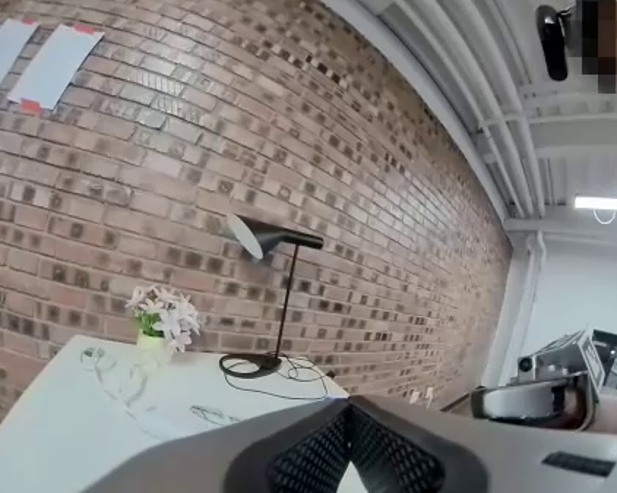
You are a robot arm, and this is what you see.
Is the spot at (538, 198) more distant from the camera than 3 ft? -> yep
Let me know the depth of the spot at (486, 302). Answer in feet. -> around 6.5 ft
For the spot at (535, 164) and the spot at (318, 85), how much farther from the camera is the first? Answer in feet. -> around 1.3 ft
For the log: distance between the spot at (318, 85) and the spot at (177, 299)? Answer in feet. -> around 3.1 ft
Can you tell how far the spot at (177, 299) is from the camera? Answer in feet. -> around 1.8 ft
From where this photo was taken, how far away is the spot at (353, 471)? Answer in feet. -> around 0.9 ft
